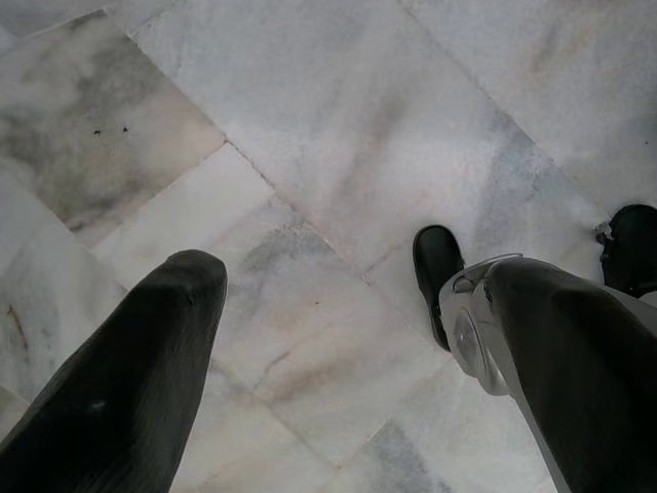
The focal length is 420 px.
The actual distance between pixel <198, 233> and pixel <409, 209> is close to 33.6 cm.
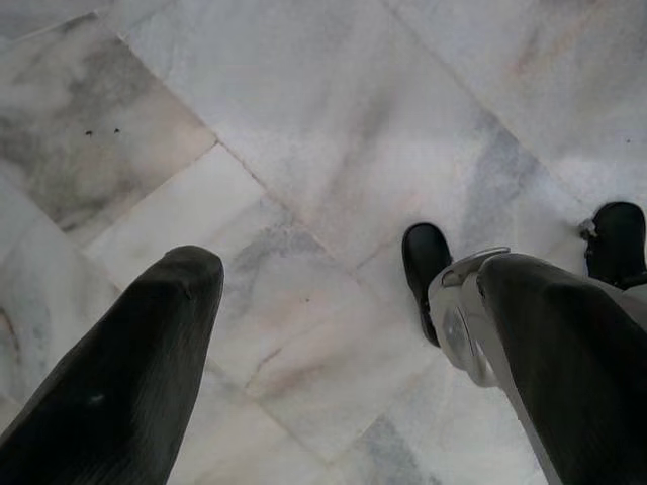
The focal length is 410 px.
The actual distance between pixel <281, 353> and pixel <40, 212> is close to 47.5 cm.
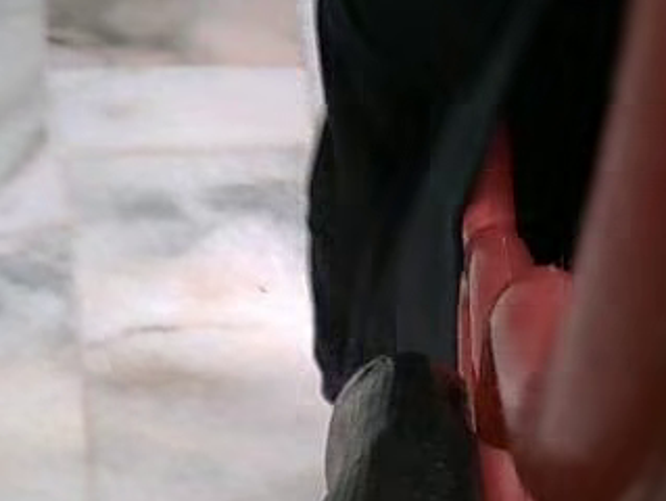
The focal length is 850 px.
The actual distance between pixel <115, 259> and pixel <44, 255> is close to 7.8 cm.
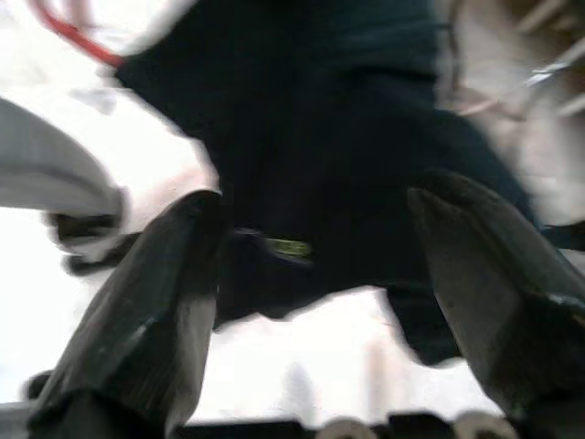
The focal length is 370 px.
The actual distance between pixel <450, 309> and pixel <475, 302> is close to 1.1 cm.
